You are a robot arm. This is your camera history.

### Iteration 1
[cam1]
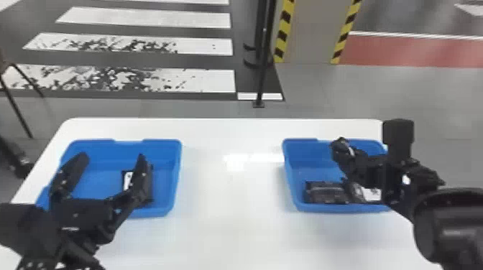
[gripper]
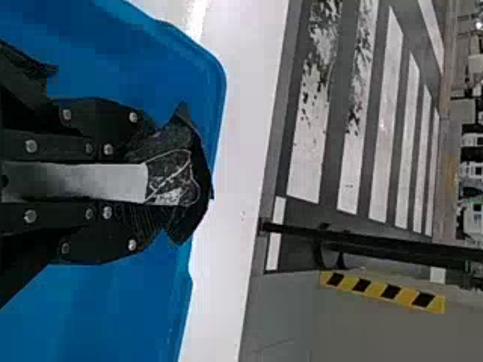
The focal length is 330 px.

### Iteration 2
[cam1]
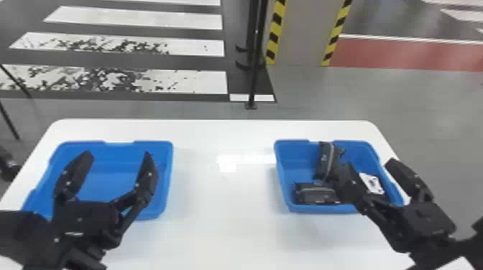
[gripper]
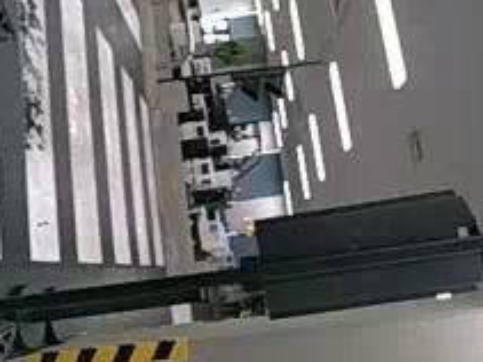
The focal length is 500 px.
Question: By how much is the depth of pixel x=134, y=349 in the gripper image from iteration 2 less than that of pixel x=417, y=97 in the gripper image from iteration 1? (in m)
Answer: 2.00 m

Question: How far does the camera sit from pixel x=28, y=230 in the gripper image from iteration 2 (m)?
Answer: 2.53 m

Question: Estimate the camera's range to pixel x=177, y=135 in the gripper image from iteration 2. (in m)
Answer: 7.68 m

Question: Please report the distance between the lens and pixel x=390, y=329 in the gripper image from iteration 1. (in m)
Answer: 1.90 m

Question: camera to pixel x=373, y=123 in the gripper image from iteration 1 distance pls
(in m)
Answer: 2.98 m

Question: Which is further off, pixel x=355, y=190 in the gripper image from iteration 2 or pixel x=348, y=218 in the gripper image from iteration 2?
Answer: pixel x=355, y=190 in the gripper image from iteration 2

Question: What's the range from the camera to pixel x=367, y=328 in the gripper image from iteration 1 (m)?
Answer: 1.98 m

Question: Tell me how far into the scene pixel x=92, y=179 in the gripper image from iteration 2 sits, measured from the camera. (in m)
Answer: 3.76 m

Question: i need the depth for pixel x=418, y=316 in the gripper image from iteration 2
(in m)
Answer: 2.33 m

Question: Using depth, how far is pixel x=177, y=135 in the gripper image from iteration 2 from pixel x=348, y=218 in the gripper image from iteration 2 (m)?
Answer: 6.17 m

